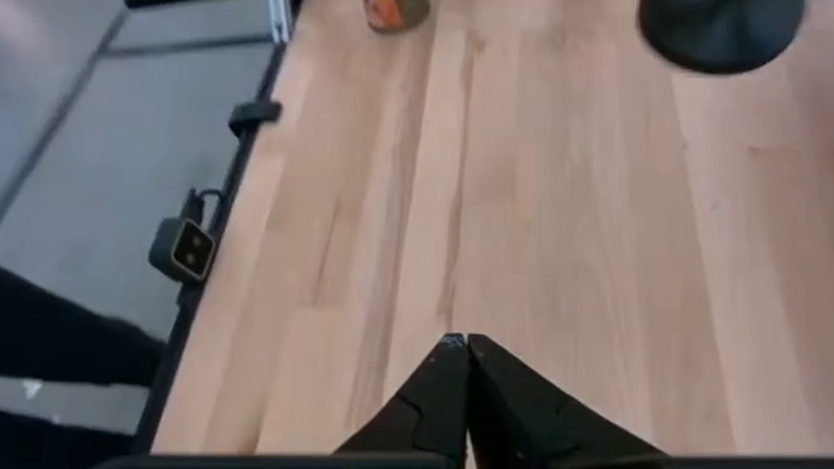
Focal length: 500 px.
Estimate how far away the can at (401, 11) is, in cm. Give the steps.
Actual span ≈ 7.2 cm
Endpoints: (365, 11), (428, 11)
Apparent span = 428 - 365 = 63 px
Distance from the camera = focal length * actual span / apparent span = 500 * 7.2 / 63 = 57.1 cm
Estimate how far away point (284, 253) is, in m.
0.46
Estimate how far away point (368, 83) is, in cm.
54.7
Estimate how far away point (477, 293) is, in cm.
40.0
